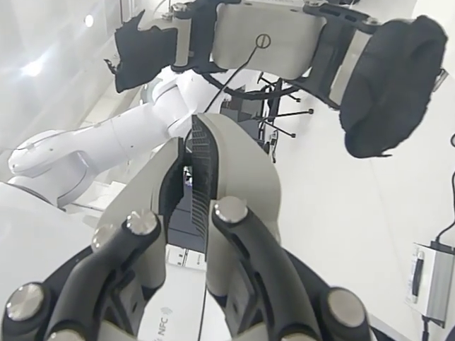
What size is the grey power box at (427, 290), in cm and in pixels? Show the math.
Physical size ≈ 26.8 cm
Endpoints: (424, 316), (435, 243)
Size in the image = √((435 − 424)² + (316 − 243)²) = 74 px
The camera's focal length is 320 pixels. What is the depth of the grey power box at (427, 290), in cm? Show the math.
Distance from the camera = focal length × physical size ÷ size in the image = 320 × 26.8 ÷ 74 = 115.9 cm
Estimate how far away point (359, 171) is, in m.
2.018
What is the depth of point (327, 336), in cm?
6.5
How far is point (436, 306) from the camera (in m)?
1.143
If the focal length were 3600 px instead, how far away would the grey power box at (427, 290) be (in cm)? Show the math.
Distance from the camera = focal length × physical size ÷ size in the image = 3600 × 26.8 ÷ 74 = 1303.8 cm
